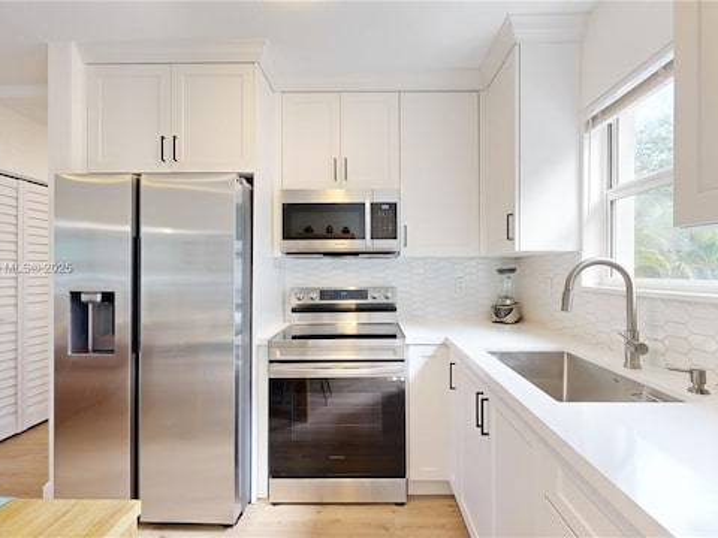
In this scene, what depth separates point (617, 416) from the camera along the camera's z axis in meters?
1.03

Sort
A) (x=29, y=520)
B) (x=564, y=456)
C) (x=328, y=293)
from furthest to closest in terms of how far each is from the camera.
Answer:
(x=328, y=293) > (x=564, y=456) > (x=29, y=520)

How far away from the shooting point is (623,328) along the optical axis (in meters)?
1.72

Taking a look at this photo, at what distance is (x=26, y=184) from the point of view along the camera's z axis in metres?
3.21

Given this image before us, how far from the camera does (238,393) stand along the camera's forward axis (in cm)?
206

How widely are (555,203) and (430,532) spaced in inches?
66.2

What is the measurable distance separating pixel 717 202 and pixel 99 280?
7.38 feet

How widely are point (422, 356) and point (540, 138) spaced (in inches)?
48.9

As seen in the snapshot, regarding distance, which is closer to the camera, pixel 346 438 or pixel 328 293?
pixel 346 438

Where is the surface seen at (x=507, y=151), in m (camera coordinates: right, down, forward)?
(0.76, -0.60, 2.17)

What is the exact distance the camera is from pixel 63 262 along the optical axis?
6.63 ft

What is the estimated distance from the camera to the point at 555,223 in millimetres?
2074

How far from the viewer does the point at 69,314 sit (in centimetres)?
203

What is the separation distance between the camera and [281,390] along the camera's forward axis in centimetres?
219

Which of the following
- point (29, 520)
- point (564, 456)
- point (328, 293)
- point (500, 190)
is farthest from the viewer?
point (328, 293)

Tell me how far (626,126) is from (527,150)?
409 mm

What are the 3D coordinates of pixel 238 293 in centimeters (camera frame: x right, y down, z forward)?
(-58, 12, 205)

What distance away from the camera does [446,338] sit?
223 cm

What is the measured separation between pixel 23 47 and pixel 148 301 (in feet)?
4.96

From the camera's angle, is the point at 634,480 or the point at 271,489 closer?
the point at 634,480

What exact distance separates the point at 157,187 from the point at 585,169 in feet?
6.67

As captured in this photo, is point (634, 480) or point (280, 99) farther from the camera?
point (280, 99)

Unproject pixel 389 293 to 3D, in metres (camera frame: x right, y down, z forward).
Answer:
(0.21, 0.17, 2.83)
